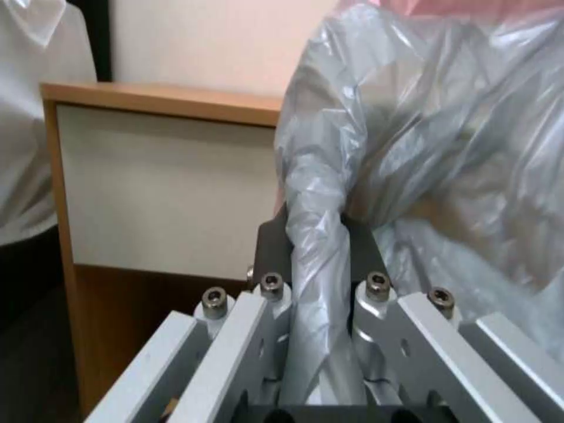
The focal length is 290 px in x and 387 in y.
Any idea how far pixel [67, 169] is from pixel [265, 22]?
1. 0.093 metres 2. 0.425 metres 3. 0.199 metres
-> 2. 0.425 metres
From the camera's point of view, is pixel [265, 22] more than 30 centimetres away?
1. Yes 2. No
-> 1. Yes
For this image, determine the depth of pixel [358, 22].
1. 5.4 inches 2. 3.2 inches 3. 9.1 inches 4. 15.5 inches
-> 1. 5.4 inches
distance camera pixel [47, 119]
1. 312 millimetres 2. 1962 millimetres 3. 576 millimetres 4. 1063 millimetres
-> 1. 312 millimetres
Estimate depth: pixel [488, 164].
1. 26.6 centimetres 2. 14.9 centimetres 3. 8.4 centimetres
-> 2. 14.9 centimetres
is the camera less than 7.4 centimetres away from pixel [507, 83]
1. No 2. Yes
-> 1. No
